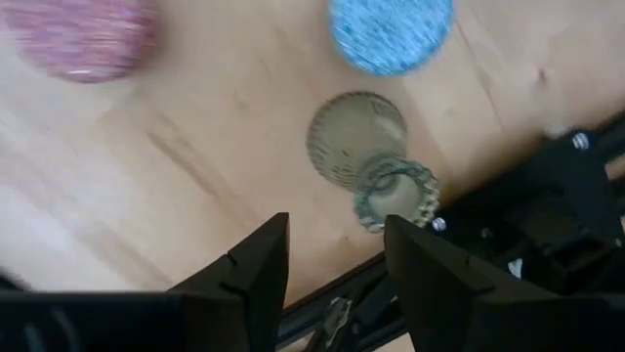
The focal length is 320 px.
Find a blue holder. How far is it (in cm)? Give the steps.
Location: (391, 34)
Endpoints: (334, 38), (444, 38)
Apparent size = 444 - 334 = 110 px
Actual size: about 5.6 cm
Depth = focal length * actual size / apparent size = 320 * 5.6 / 110 = 16.3 cm
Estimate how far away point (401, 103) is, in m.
0.21
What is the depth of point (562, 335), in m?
0.04
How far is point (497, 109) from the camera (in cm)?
21.8
